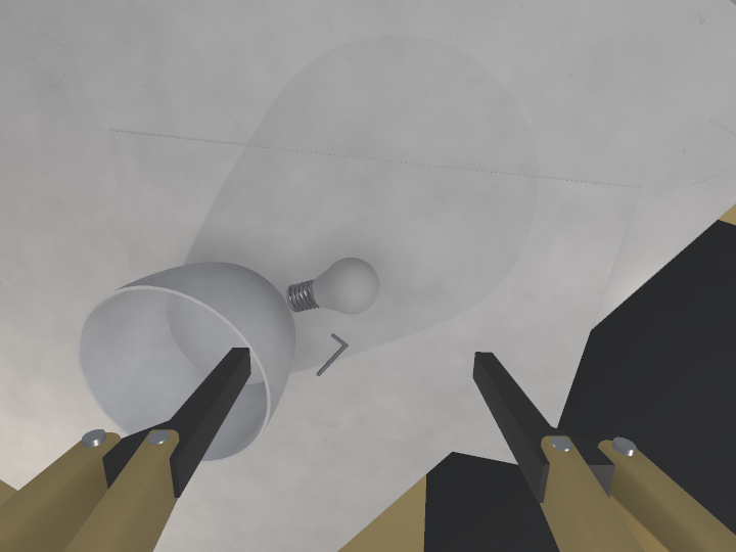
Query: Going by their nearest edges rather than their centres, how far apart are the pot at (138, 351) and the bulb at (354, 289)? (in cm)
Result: 1.2
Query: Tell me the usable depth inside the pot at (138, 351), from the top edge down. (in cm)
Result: 9.1
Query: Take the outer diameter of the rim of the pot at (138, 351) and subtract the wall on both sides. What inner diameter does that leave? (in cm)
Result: 16.2
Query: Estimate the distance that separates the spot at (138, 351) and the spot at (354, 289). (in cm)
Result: 23.1
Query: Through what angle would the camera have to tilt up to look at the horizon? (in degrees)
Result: 67
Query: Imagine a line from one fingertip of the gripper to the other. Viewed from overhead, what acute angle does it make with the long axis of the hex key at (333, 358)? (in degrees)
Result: 53
